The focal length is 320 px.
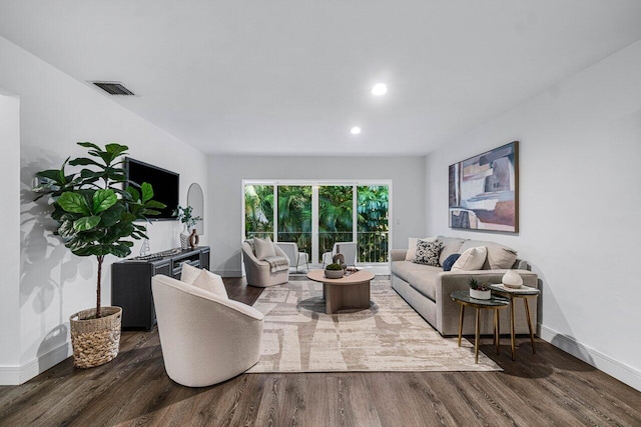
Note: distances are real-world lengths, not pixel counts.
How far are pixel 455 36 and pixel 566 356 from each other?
9.49 ft

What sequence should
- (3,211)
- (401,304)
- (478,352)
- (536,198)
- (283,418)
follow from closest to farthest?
(283,418), (3,211), (478,352), (536,198), (401,304)

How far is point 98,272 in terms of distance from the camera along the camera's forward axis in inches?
108

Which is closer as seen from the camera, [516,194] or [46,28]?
[46,28]

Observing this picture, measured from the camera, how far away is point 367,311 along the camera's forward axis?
4.14m

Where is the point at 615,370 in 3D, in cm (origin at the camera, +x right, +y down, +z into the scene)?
(230, 123, 251)

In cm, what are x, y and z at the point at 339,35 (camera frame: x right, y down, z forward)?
(13, -123, 222)

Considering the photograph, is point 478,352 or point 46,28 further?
point 478,352

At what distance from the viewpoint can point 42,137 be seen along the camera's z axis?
2.64 m

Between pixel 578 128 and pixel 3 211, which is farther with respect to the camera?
pixel 578 128

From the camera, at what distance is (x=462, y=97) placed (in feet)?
11.2

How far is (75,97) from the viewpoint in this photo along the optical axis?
2980mm

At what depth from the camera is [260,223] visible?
6.90 metres

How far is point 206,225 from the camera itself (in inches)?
256

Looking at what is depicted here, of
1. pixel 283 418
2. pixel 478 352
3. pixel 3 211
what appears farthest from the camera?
pixel 478 352

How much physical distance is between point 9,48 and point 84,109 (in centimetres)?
77

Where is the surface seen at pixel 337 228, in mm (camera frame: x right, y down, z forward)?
(358, 325, 6957)

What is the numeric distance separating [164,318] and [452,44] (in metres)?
2.90

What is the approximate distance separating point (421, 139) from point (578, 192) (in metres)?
2.67

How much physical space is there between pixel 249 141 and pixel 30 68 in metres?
3.01

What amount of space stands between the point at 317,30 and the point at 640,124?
2.44 m

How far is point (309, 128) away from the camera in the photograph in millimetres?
4531

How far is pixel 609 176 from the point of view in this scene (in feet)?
8.52
